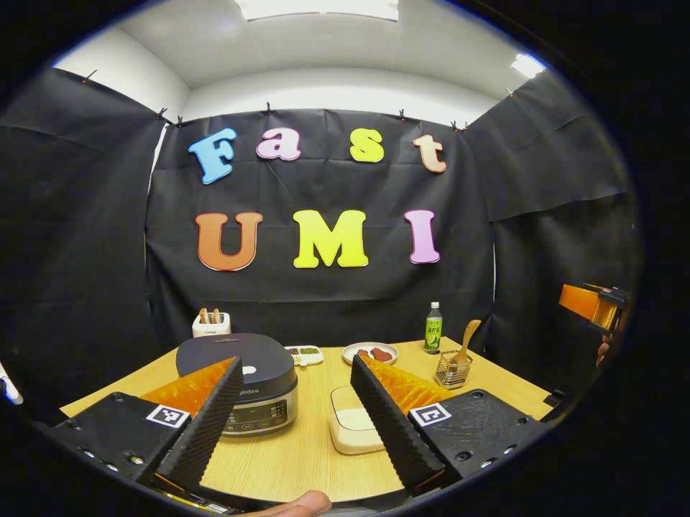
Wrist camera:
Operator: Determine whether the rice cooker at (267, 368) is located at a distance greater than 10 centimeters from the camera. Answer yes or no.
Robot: yes
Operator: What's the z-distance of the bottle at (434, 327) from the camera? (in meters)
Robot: 0.787 meters, roughly.
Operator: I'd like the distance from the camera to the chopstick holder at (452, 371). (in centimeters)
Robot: Its depth is about 50.0 centimeters.
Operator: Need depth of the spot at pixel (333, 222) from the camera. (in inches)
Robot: Somewhere near 42.9 inches.
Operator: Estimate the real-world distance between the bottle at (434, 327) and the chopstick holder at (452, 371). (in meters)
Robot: Looks like 0.294 meters.
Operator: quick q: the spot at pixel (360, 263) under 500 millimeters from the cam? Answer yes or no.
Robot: no
